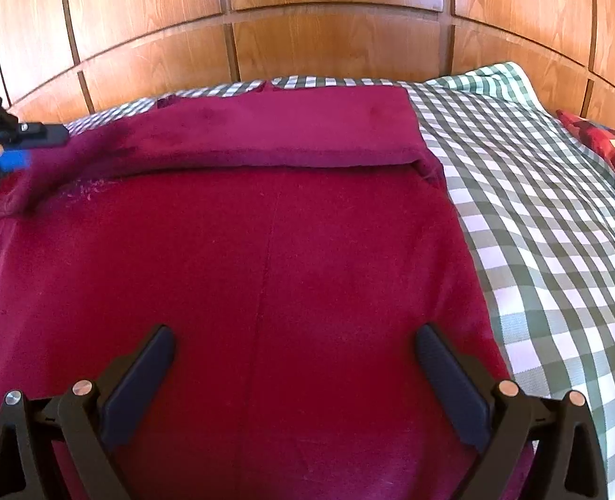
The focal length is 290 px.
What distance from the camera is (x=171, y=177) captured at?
7.14 inches

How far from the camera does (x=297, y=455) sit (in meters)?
0.075

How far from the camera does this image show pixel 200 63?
1.490ft

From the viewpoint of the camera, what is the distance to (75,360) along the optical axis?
3.55 inches

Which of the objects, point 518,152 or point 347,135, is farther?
point 518,152

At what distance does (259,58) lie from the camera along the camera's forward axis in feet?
1.472

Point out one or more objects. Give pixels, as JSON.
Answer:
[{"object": "sleeve", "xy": [57, 166]}, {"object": "bed", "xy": [553, 224]}]

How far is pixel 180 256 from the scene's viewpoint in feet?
0.432

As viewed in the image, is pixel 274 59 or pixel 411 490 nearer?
pixel 411 490

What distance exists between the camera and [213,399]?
8.6 cm

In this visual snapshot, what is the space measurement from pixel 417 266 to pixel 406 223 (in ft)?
0.096

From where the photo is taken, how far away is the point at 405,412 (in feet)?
0.272

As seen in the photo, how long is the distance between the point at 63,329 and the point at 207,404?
0.085 metres

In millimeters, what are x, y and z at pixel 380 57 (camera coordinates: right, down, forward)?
(134, -341, 431)

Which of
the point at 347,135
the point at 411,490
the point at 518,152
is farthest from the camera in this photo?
the point at 518,152

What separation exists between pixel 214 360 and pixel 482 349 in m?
0.101

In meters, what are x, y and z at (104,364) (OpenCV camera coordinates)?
(-0.081, 0.046, 0.091)

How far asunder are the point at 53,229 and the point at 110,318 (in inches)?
4.53
